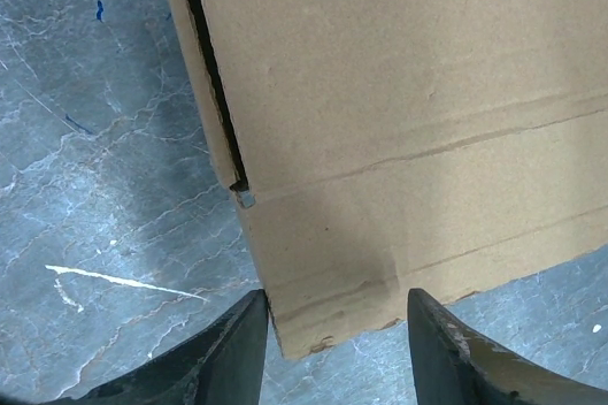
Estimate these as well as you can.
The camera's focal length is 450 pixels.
### The cardboard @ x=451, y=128 within 10cm of the fingers' ends?
yes

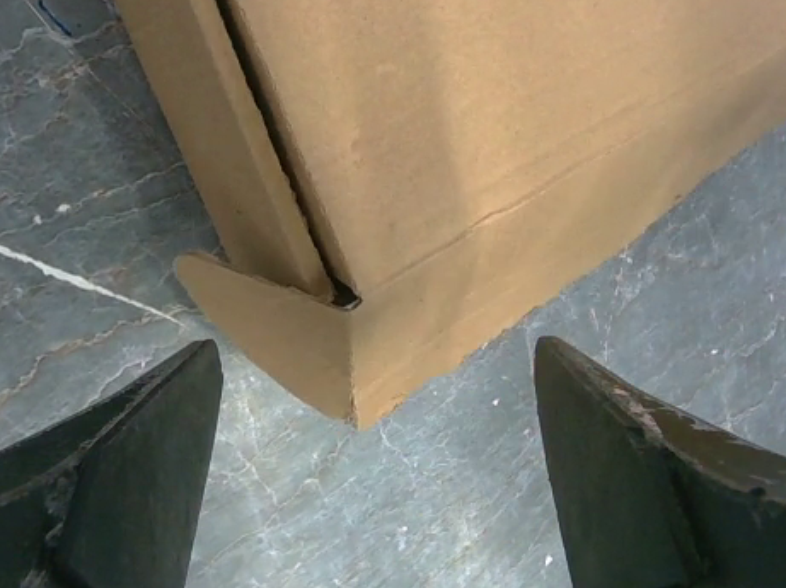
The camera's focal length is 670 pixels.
### The cardboard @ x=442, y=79 within 10cm of the fingers' ends?
yes

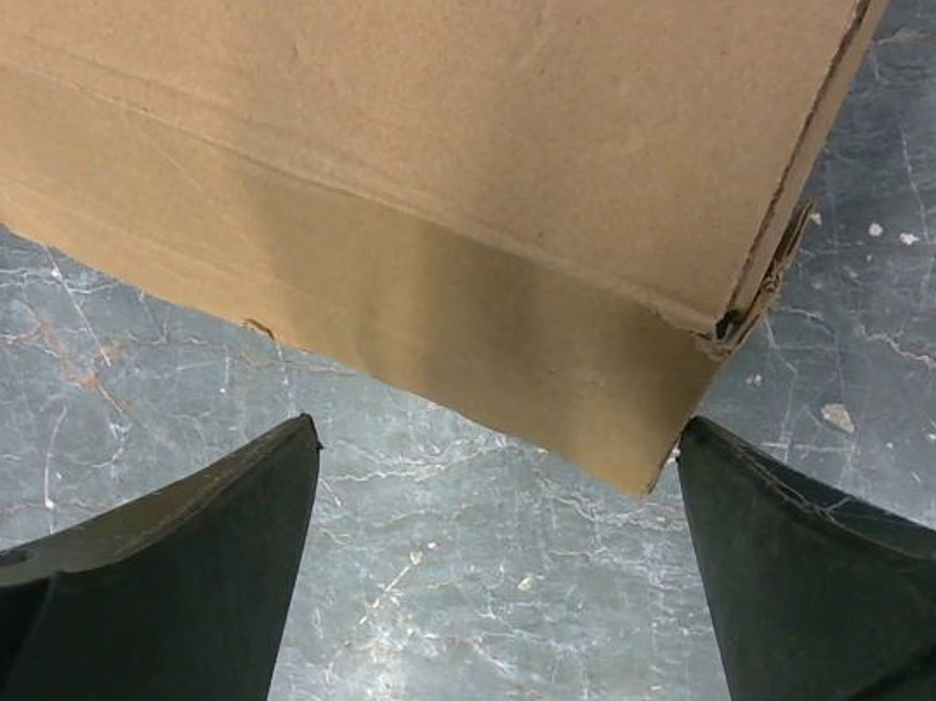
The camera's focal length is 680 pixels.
### The cardboard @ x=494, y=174 within 9cm of the fingers' ends?
yes

